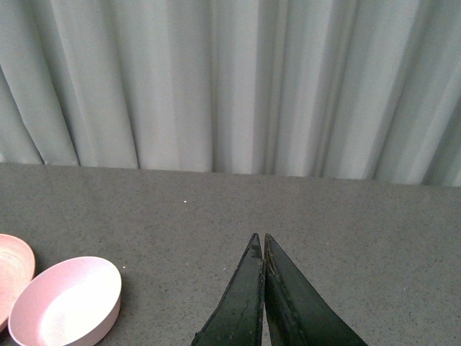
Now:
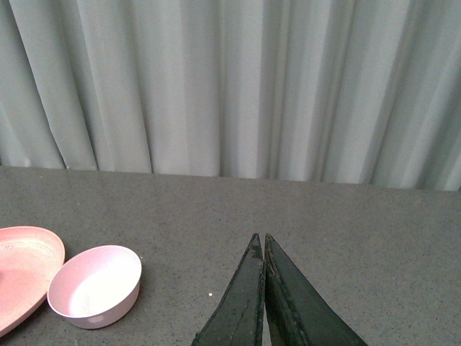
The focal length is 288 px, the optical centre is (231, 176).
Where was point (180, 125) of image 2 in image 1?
[168, 117]
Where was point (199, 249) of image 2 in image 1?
[188, 257]
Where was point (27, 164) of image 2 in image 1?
[1, 160]
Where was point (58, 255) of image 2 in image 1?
[28, 267]
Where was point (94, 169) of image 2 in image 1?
[74, 165]
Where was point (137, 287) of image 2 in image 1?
[117, 306]
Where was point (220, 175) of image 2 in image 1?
[213, 170]
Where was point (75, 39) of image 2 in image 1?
[45, 18]
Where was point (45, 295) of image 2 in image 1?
[6, 320]
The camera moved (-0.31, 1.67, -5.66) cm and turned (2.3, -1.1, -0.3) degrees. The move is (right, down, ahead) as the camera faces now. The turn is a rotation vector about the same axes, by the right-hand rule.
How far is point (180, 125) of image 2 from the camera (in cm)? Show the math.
Same point in image 1: (168, 117)
Lens distortion: small
Corrected for the turn = (168, 117) rotated by (-2.3, 1.1, 0.3) degrees = (174, 129)
Shift in x = 174 − 180 = -6 px, too small to triangulate
Depth by eye ≈ 66.8 cm
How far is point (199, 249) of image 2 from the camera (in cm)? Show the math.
Same point in image 1: (188, 257)
Lens distortion: small
Corrected for the turn = (188, 257) rotated by (-2.3, 1.1, 0.3) degrees = (193, 269)
Shift in y = 269 − 249 = 20 px
Pixels from centre = 269 − 176 = 93 px
Depth = (focal length × move down − pixels from centre × move ahead) / shift = (288 × 1.67 − 93 × (-5.66)) / 20 = (480.96 − (-526.38)) / 20 = 1007.34 / 20 = 50.4 cm
